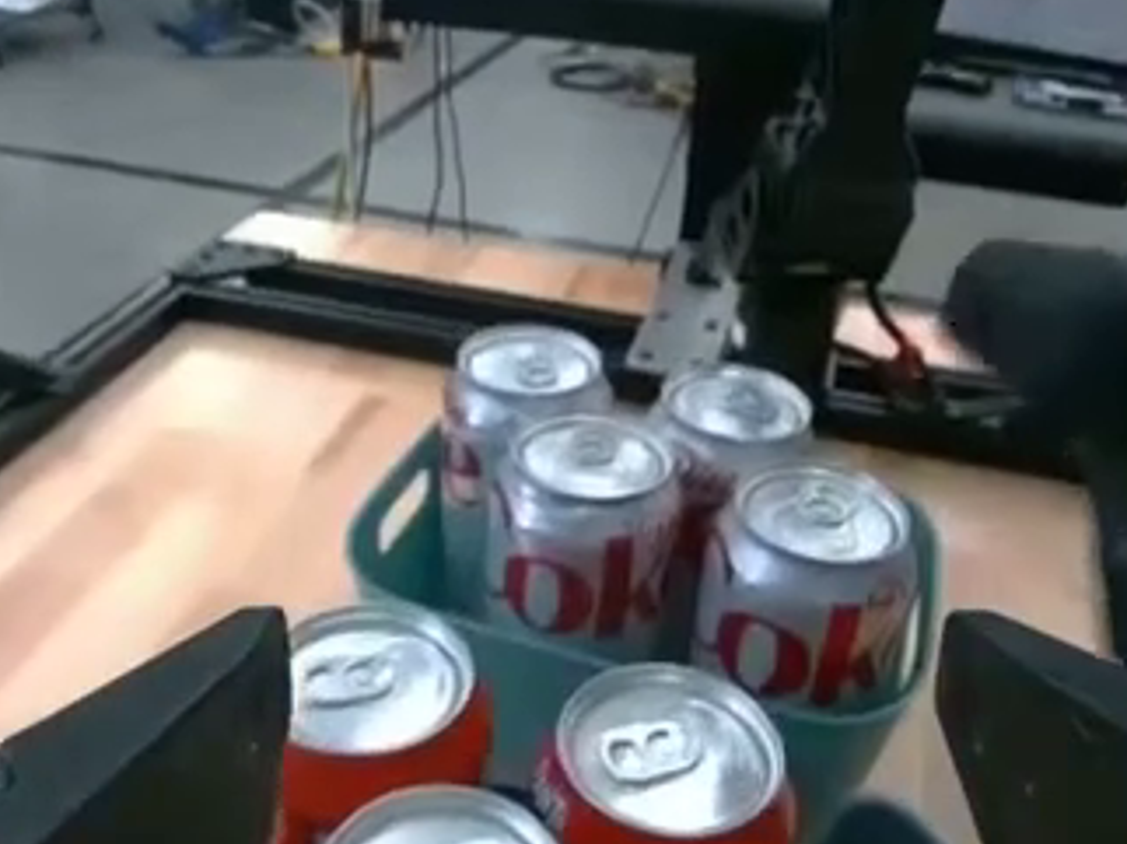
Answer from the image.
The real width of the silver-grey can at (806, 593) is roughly 2.5 in.
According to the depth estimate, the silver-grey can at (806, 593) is 13.2 in from the camera.
